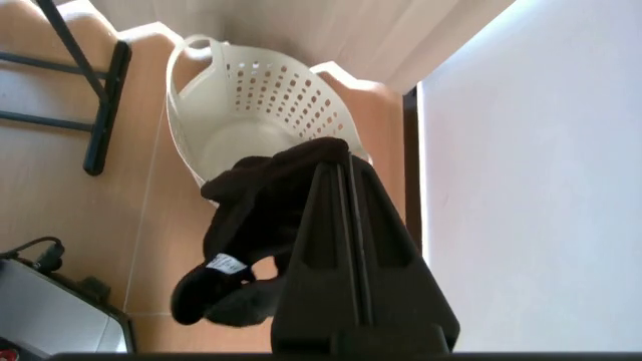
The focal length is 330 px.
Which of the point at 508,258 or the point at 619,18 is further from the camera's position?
the point at 508,258

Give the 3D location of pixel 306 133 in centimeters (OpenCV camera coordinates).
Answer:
(-4.1, -14.0, 97.3)

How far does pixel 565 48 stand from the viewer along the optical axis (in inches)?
26.30

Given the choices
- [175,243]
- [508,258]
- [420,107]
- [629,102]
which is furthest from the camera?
[420,107]

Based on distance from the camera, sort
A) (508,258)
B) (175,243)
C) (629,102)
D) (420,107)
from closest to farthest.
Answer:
(629,102), (508,258), (175,243), (420,107)

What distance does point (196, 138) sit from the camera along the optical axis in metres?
0.882

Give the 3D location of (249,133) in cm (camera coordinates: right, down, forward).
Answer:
(-22.3, -14.7, 101.9)

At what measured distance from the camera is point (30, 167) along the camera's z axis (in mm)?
828

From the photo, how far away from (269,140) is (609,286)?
0.871 m

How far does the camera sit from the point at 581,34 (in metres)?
0.641

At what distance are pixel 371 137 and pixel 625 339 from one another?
0.829 metres

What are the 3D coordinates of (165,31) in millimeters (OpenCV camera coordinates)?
(-493, -473, 1015)

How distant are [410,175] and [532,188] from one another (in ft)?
1.525

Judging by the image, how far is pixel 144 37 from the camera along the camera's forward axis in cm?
100.6

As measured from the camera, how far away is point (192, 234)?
2.992 feet

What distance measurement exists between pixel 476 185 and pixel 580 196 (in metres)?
0.259

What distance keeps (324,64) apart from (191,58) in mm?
439

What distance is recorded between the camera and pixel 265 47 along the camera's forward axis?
39.79 inches

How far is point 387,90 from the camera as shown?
4.014 feet

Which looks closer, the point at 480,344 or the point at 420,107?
the point at 480,344

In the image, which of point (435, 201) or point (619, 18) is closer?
point (619, 18)

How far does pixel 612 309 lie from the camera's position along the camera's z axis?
1.760 ft

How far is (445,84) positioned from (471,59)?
11.4 centimetres
